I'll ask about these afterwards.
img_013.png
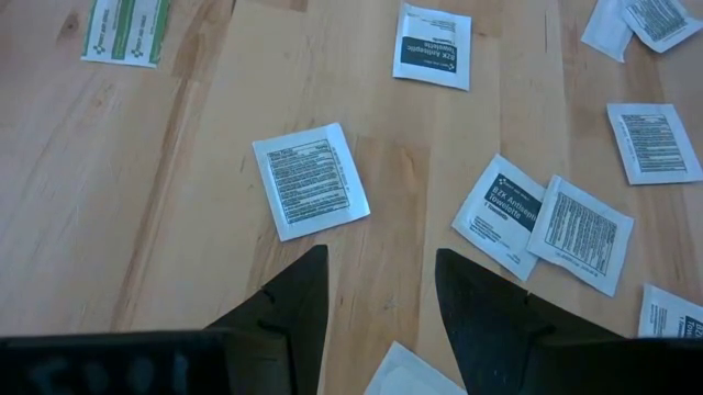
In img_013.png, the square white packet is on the right.
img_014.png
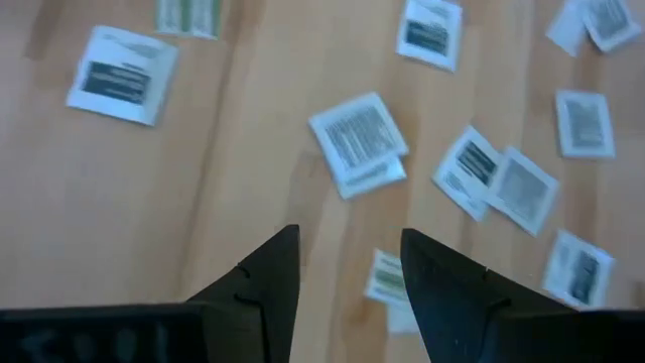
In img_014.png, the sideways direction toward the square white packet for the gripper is right.
